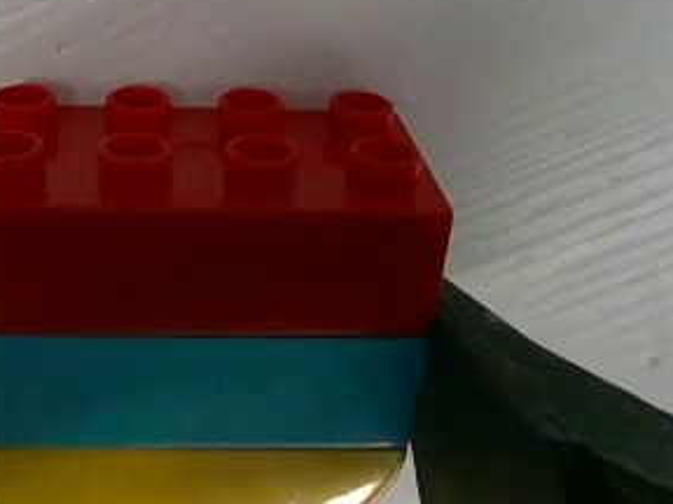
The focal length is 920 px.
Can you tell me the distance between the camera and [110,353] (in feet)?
0.379

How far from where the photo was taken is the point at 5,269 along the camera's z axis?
10.7 centimetres

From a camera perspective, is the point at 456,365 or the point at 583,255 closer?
the point at 456,365

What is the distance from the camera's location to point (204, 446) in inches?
4.98

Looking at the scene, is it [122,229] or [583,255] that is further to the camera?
[583,255]

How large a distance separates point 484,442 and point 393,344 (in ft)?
0.070

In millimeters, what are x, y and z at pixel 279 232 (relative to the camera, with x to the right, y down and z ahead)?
(-7, -2, 111)

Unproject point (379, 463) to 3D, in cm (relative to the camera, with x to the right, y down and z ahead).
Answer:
(0.6, 3.0, 13.3)

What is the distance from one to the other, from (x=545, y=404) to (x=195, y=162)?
0.053m

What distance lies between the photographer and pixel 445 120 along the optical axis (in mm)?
144

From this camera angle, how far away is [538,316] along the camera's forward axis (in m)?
0.169

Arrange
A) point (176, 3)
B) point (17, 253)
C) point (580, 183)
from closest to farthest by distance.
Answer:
point (17, 253)
point (176, 3)
point (580, 183)

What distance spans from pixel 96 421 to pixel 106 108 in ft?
0.140

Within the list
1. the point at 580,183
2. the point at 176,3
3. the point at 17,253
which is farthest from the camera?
the point at 580,183

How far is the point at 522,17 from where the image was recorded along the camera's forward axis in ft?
0.451

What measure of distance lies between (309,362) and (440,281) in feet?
0.066

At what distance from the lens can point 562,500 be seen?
0.083m

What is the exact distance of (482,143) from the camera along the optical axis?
148mm

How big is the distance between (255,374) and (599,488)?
5.6 cm

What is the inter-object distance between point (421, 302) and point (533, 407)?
29mm

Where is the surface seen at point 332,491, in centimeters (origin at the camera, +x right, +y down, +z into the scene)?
(-0.1, 3.4, 13.5)

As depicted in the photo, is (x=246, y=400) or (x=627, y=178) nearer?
(x=246, y=400)

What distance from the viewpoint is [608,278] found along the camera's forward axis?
16.7 cm
